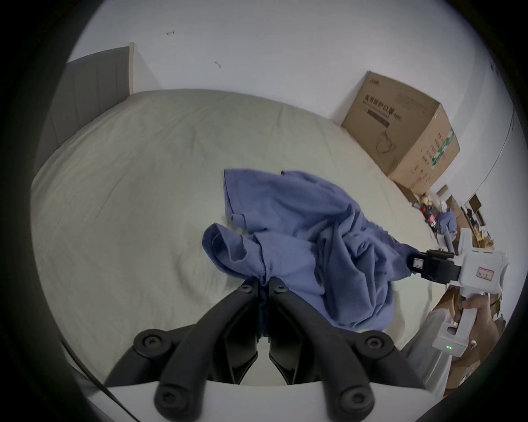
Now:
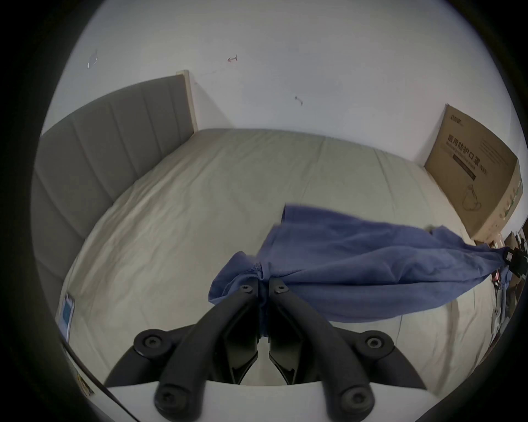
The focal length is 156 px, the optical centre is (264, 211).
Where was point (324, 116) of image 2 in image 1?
[240, 76]
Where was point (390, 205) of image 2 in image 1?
[274, 126]
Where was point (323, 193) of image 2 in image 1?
[210, 115]
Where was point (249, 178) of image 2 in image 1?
[158, 112]
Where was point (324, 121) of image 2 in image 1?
[239, 81]
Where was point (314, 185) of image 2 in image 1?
[205, 112]
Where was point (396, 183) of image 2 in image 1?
[292, 119]
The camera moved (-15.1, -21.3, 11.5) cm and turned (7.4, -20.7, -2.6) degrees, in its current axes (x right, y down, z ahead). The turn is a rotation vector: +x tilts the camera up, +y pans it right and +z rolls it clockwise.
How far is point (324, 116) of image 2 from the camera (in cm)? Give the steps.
In image 1: (240, 76)
Lens distortion: too large to triangulate
Depth by eye ≈ 66.7 cm
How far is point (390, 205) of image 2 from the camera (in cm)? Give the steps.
In image 1: (274, 126)
Lens distortion: too large to triangulate
Depth by eye ≈ 36.3 cm
